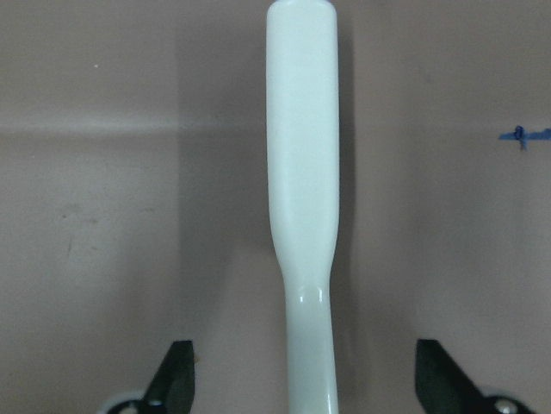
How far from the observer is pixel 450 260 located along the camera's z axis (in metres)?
0.272

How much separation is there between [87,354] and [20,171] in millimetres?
128

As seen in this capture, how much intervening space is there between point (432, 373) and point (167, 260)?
0.181 metres

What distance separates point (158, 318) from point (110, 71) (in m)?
0.167

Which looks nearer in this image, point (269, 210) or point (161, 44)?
point (269, 210)

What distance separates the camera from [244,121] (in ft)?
0.878

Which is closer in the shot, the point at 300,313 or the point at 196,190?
the point at 300,313

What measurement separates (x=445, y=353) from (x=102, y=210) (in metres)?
0.219

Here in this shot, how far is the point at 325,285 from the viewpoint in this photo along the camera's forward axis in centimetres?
21.2

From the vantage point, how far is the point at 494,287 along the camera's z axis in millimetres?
273

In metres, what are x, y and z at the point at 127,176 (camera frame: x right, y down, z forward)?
(-0.099, -0.021, 0.264)

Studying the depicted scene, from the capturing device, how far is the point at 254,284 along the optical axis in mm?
266

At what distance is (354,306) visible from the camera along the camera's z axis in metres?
0.268

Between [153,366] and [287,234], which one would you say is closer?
[287,234]

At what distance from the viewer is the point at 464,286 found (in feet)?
0.893

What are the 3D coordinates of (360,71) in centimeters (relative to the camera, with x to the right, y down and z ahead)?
(5.6, -9.4, 27.2)

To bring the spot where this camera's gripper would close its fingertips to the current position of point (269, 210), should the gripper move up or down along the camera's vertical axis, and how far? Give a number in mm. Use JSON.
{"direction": "up", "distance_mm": 57}

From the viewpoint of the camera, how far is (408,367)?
26.9cm

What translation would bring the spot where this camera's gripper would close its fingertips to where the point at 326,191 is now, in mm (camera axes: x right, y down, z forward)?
(14, -66, 52)

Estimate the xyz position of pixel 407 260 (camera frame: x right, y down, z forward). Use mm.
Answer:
(88, 35, 271)

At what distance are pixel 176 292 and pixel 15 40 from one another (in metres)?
0.198

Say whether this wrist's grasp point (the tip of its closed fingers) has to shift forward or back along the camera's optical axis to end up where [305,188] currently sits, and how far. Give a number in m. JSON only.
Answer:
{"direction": "forward", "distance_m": 0.052}

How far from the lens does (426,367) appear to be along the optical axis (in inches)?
5.56

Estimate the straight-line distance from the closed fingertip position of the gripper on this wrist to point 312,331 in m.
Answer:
0.047

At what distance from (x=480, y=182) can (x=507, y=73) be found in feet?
0.257
